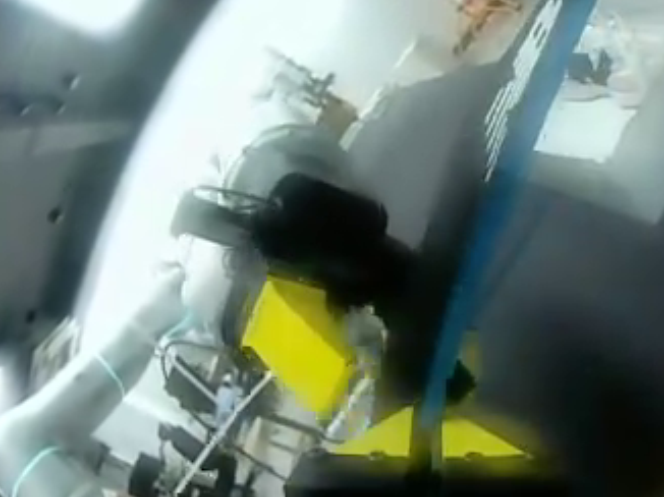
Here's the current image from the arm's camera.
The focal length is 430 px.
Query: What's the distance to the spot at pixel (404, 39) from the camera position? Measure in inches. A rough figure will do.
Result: It's 168 inches away.
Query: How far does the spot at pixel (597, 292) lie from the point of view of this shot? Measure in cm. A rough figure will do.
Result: Approximately 38 centimetres.
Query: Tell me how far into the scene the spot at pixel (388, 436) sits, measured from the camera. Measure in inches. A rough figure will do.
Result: The depth is 4 inches.
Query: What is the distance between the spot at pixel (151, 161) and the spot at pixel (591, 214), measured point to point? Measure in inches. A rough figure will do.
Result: Somewhere around 176 inches.
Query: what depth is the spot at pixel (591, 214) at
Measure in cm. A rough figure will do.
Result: The depth is 44 centimetres.
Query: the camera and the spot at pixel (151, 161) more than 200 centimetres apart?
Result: yes
